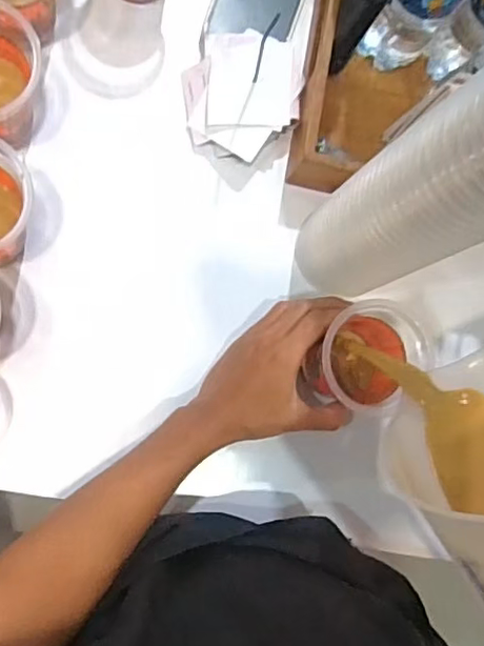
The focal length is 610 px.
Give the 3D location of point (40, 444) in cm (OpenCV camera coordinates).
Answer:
(-18.0, 10.9, 52.3)

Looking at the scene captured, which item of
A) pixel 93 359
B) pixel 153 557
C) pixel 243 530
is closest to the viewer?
pixel 153 557

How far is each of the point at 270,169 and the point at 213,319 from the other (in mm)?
155

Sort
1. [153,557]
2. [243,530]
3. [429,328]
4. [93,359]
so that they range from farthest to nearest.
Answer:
1. [429,328]
2. [93,359]
3. [243,530]
4. [153,557]

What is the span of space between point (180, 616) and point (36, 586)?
0.09 metres

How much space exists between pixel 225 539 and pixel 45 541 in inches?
5.78

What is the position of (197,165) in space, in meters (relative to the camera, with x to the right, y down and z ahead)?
(-0.043, -0.145, 0.585)

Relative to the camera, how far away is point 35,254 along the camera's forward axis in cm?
53.9

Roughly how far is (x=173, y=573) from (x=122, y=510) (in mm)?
57

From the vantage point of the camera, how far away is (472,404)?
471mm

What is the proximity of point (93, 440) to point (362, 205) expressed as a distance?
0.988 ft

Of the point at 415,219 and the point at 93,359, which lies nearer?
the point at 415,219

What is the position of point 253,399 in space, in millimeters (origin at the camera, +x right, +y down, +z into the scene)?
(9, 63, 499)

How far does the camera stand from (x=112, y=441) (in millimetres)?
540

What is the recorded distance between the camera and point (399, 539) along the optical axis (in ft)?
1.86

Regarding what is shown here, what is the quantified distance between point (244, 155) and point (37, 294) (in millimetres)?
225

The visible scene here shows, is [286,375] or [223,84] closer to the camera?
[286,375]

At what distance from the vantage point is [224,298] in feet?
1.88

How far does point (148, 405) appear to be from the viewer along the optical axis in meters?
0.55

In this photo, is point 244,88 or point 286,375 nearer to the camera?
point 286,375

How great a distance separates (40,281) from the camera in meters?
0.54

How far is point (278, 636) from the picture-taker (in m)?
0.36

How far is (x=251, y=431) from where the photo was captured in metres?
0.50
